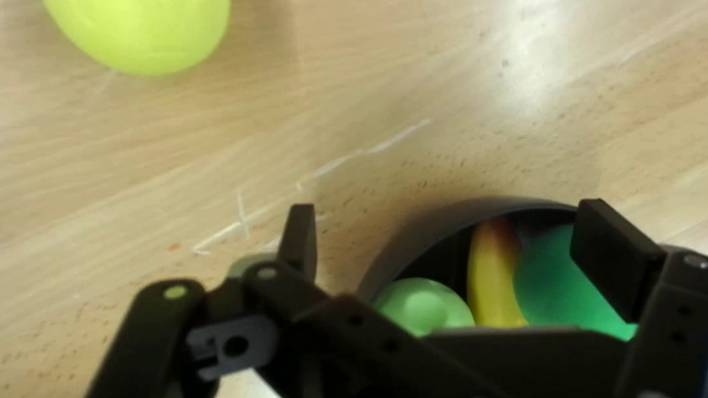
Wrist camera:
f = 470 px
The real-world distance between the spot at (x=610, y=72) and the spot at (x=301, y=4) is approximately 16.7 centimeters.
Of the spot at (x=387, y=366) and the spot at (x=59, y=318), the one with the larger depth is the spot at (x=59, y=318).
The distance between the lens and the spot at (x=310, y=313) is 9.6 centimeters.
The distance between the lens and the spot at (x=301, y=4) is 21.4 centimeters.
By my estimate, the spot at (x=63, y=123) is 21.4 centimeters from the camera.
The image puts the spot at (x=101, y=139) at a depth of 21.9 centimeters.
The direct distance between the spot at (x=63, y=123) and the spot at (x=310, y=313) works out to 17.6 centimeters.
